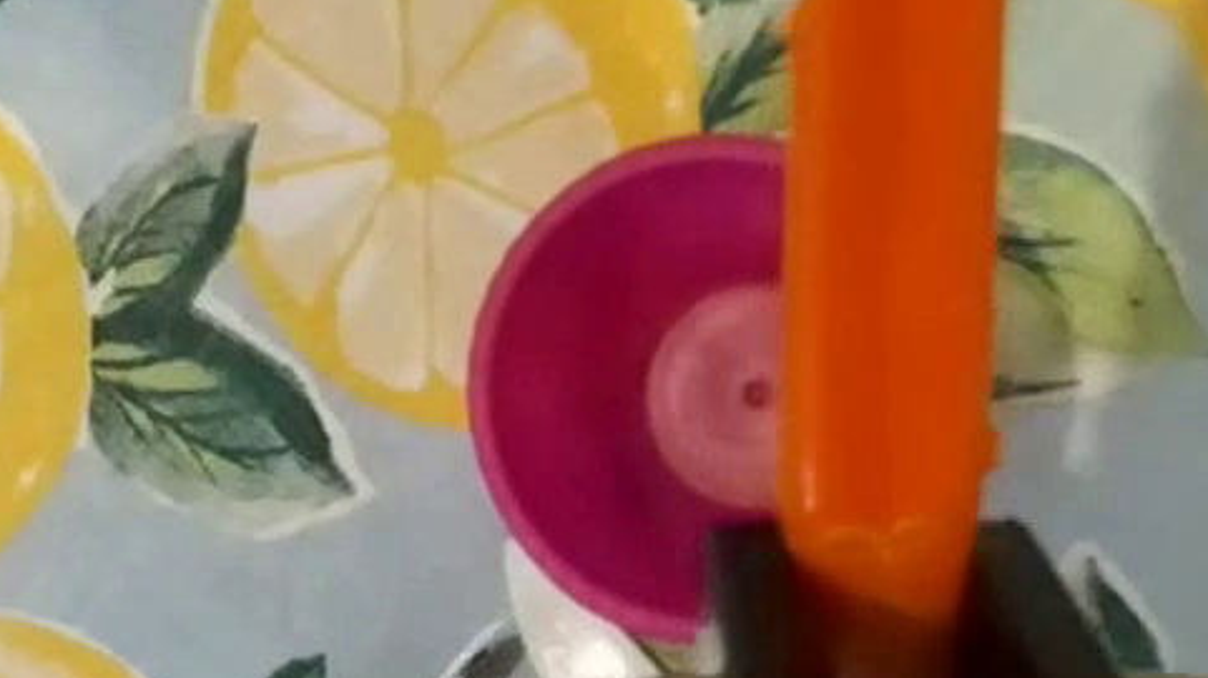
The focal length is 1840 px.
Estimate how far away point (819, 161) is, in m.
0.15
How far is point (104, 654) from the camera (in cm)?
27.1
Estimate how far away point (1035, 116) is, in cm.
23.5
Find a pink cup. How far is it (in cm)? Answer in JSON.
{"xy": [573, 375], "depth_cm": 22.9}
